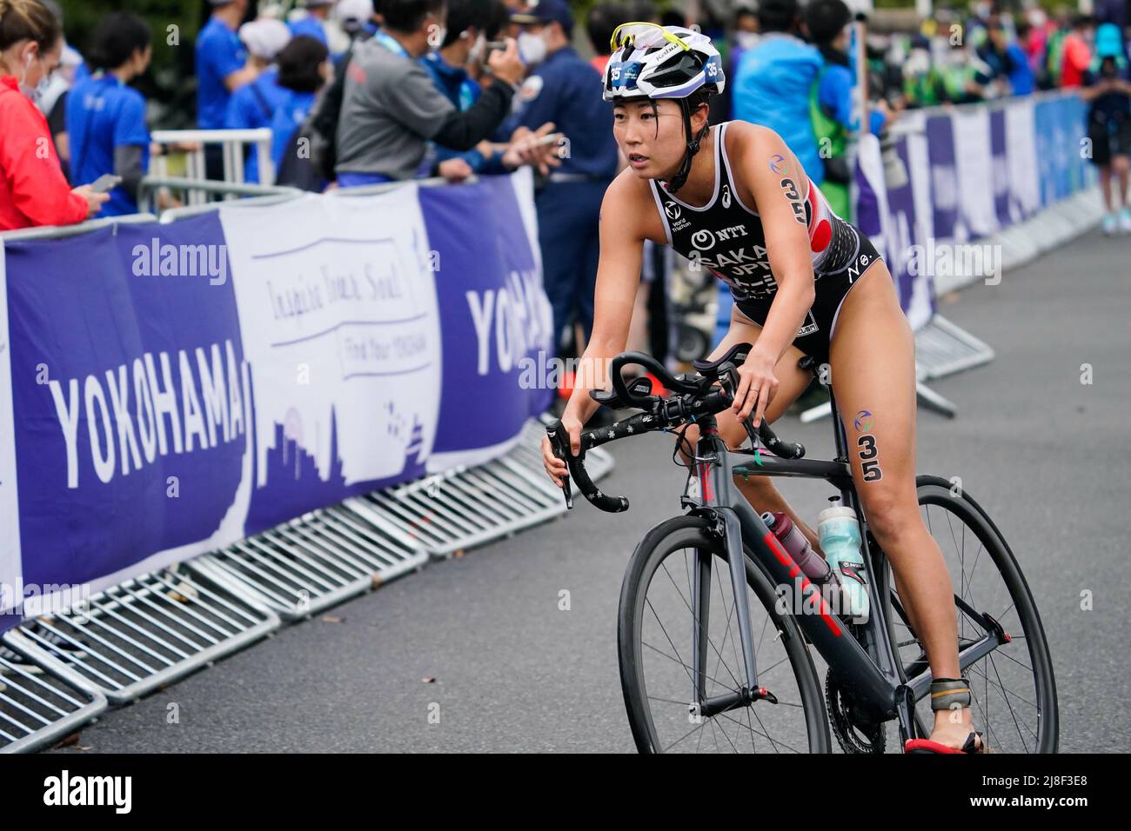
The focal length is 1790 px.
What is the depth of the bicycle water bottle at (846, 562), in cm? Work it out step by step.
Edge pixels: (836, 500), (856, 623)
Real size ~ 31.6 cm
Apparent size = sqrt((856 - 836)**2 + (623 - 500)**2) = 125 px
Distance from the camera = focal length * real size / apparent size = 1790 * 31.6 / 125 = 452.5 cm
